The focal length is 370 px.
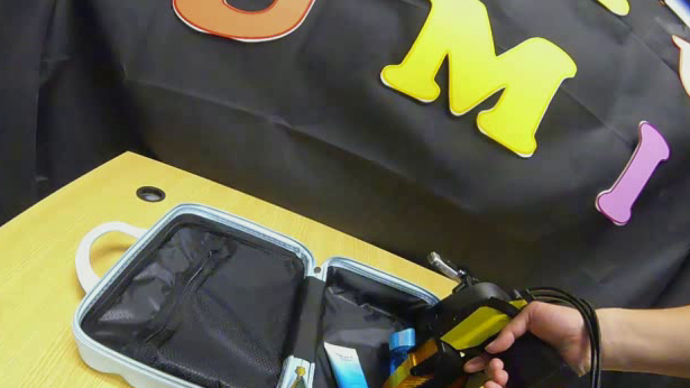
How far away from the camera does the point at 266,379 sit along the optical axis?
0.957 feet

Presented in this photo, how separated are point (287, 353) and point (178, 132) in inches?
21.39

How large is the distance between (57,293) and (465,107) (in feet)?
2.371

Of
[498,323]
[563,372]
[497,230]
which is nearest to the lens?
[563,372]

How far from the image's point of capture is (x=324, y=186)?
713 millimetres

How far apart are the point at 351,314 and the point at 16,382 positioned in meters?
0.455

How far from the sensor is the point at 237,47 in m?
0.588

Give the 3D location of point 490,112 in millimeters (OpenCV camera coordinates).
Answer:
(285, -187, 637)

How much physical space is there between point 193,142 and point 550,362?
2.296ft

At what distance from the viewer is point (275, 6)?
556 millimetres

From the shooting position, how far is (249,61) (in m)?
0.600

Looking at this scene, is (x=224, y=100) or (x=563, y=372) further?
(x=224, y=100)

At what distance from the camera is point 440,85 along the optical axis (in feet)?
2.038

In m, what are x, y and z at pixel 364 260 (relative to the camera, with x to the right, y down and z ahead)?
(0.040, 0.147, 0.689)

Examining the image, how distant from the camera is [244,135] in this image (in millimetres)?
664

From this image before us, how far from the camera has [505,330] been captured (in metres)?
0.278

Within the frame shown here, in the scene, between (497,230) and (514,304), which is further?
(497,230)

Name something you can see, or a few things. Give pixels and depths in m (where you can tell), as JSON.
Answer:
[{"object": "white-and-blue tube", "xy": [349, 372], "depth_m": 0.376}, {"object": "forearm", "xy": [665, 338]}, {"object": "wooden table", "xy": [5, 361], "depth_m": 0.182}, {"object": "blue bottle", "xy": [403, 349]}]
